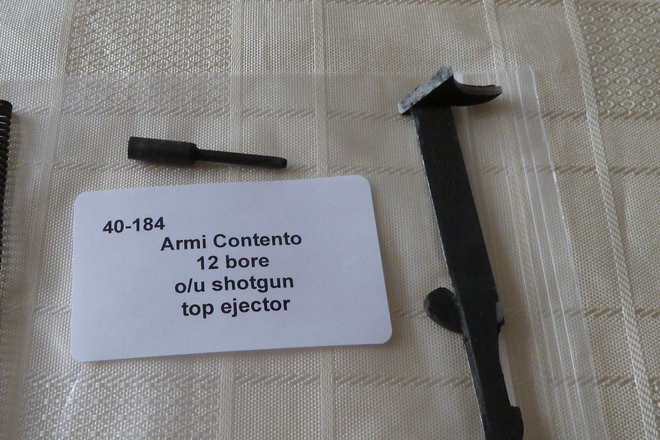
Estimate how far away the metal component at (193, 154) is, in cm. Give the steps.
Edge pixels: (127, 148), (286, 164)
Real size ≈ 3.5 cm
Size in the image = sqrt((286 - 127)^2 + (164 - 148)^2) = 160 px
Focal length ≈ 760 px
Depth = focal length * real size / size in the image = 760 * 3.5 / 160 = 16.6 cm
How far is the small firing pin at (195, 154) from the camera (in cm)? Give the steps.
Edge pixels: (127, 148), (286, 164)
Real size ≈ 3.5 cm
Size in the image = sqrt((286 - 127)^2 + (164 - 148)^2) = 160 px
Depth = focal length * real size / size in the image = 760 * 3.5 / 160 = 16.6 cm
